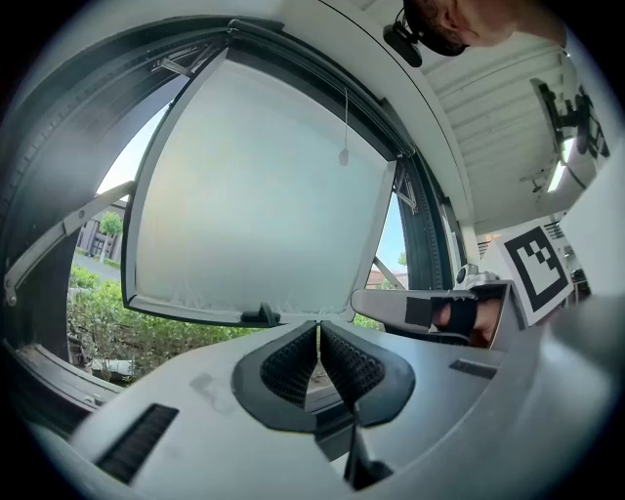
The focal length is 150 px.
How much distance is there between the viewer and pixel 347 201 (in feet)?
1.749

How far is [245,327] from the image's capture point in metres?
0.378

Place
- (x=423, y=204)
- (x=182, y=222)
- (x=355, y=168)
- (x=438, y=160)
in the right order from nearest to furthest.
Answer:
(x=182, y=222), (x=423, y=204), (x=355, y=168), (x=438, y=160)

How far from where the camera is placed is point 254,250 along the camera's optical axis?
394 mm

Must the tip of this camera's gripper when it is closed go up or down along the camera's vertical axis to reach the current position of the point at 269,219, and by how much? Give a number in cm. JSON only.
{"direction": "up", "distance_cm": 13.7}

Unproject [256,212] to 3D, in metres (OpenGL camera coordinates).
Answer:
(-0.163, 0.100, -0.382)

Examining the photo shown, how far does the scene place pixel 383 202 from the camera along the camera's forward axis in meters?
0.600

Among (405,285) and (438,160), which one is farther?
(438,160)

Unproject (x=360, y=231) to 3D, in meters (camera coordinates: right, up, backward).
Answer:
(0.184, 0.070, -0.591)

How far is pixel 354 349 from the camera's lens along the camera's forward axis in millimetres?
66

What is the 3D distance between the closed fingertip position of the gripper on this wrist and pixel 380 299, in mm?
49

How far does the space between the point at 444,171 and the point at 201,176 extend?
2.218m

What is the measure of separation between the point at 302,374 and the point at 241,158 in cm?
45.1

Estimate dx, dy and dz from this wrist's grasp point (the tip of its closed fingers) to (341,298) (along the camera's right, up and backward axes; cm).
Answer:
(9.6, -15.0, -47.5)

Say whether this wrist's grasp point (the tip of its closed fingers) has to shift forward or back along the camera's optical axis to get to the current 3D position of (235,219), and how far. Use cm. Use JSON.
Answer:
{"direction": "forward", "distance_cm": 24.7}

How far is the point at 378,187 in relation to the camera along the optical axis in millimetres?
607

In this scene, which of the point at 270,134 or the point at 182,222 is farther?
the point at 270,134

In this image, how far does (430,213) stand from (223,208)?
0.652 m

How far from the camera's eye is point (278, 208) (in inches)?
16.21

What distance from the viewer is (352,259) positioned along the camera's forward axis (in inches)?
23.09

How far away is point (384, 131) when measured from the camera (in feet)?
1.490

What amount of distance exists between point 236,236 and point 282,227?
0.434 ft

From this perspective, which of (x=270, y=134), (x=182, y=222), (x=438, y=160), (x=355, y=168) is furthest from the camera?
(x=438, y=160)

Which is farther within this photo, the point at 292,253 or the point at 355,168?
the point at 355,168

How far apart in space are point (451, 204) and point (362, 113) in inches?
86.54

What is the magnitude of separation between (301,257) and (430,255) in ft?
1.384

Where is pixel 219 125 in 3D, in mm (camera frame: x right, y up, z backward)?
(-255, 326, -281)
